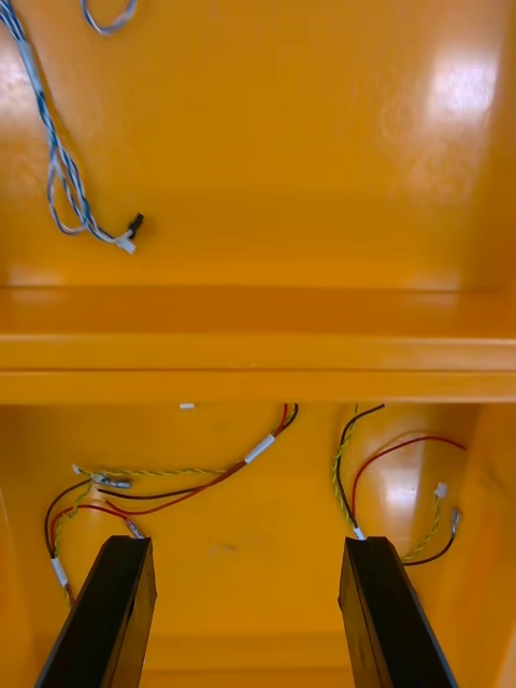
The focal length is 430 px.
Would point [305, 612] be more than 20 cm from the camera in this shot? Yes
How distant is point [224, 642] from point [106, 214]? No need to be exact. About 32 cm
Give me the range from the camera to point [106, 214]. No need to be exact. About 21 cm
Looking at this photo, what's the depth of point [289, 410]? No need to be exact. About 25 cm
Point [391, 285]: how much farther than point [395, 343]? No need to be exact. About 6 cm
